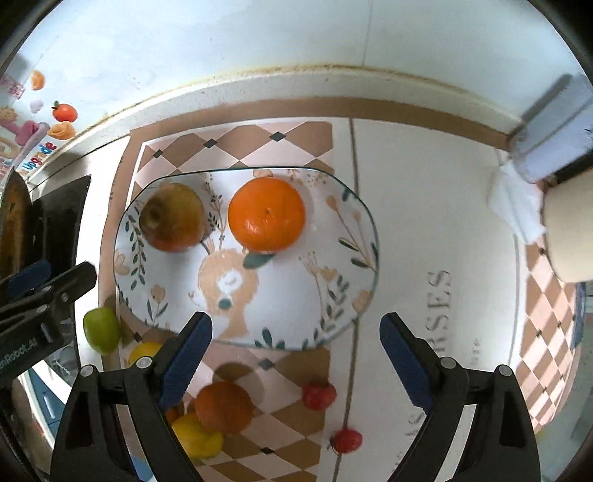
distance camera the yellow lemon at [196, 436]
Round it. 16 centimeters.
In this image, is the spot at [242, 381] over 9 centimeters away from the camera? Yes.
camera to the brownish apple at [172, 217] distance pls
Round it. 17 centimeters.
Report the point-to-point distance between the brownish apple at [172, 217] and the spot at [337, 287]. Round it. 15 centimeters.
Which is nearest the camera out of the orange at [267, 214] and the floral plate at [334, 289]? The orange.
